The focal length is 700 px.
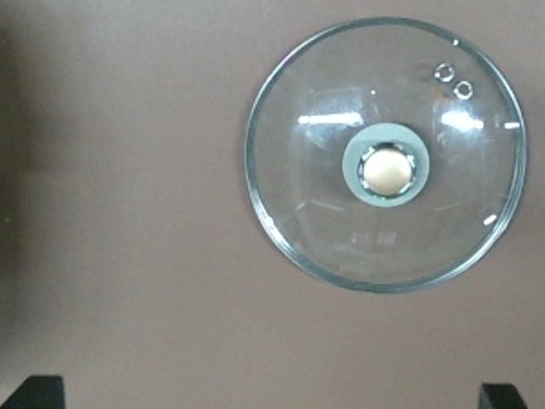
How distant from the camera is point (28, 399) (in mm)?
142

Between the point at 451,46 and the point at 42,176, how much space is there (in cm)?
37.6

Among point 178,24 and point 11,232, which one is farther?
point 11,232

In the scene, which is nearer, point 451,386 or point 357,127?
point 357,127

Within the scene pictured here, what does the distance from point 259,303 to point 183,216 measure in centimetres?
10.5

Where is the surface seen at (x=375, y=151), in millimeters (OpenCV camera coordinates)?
(83, -43, 555)

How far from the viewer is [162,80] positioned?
60.6 cm

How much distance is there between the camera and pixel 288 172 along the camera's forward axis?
614 millimetres

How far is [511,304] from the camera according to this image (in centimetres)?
62.2

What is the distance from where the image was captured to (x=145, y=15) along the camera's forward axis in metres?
0.59

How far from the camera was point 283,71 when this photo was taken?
591mm

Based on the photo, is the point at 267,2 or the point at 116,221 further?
the point at 116,221

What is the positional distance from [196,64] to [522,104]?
279 millimetres

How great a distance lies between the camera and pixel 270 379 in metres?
0.67

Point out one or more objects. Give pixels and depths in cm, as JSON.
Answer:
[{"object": "lid", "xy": [384, 154], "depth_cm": 54.9}]

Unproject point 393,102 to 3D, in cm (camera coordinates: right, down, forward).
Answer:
(10.3, -8.7, 58.8)

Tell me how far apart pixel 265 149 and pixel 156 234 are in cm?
12.7

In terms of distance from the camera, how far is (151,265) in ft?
2.13
